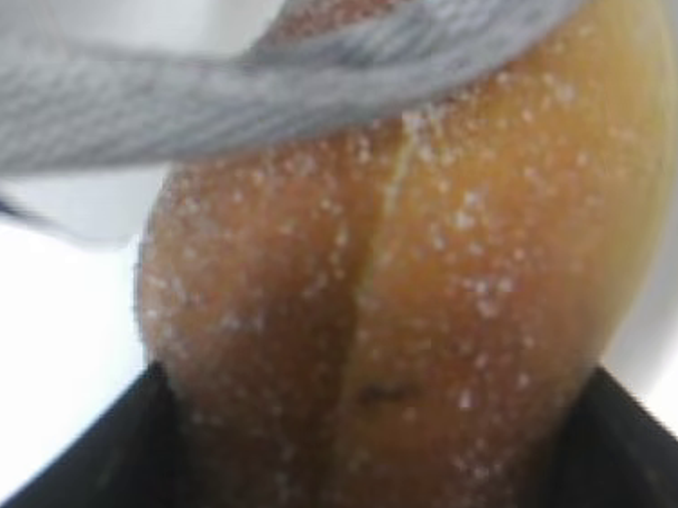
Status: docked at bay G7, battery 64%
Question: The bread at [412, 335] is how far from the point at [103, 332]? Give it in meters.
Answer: 0.198

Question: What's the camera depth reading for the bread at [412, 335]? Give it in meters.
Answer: 0.091

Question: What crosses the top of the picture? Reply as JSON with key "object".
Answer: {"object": "grey woven strap or band"}

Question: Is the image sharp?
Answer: No, it is blurry and low in detail.

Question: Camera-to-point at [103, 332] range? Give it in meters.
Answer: 0.272

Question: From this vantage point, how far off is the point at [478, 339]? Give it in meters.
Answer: 0.092

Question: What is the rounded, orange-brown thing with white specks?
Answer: Looks like a bread roll

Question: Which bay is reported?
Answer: Bay G7

